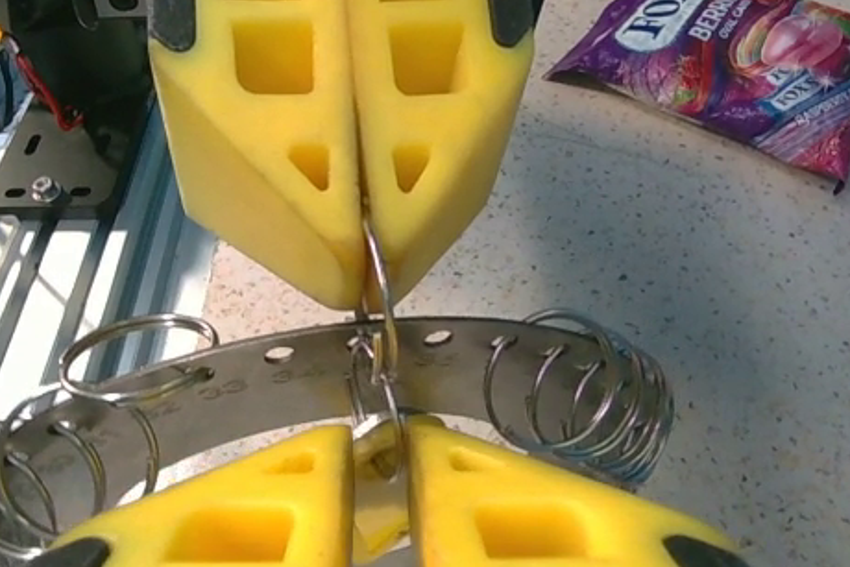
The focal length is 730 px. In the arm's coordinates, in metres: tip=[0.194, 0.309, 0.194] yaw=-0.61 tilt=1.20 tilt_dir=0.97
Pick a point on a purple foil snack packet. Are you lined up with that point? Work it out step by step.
Purple foil snack packet: at (784, 74)
Going straight down, the gripper lands at: (381, 462)
Gap right in the picture ≈ 0.203 m
Gap up in the picture ≈ 0.251 m
Picture right, in the arm's axes = (cos(yaw), sin(yaw)) = (cos(-0.61), sin(-0.61)) = (0.820, -0.573)
Picture up, in the arm's axes = (-sin(yaw), cos(yaw)) = (0.573, 0.820)
Move = gap right · picture right + gap up · picture up = 0.203 · (0.820, -0.573) + 0.251 · (0.573, 0.820) = (0.310, 0.090) m
Target = tip + move = (0.194, 0.309) + (0.310, 0.090) = (0.504, 0.399) m
Distance to move = √(0.310² + 0.090²) = 0.323 m
Lined up (within 0.02 m)? 0.323 ≥ 0.02, so no
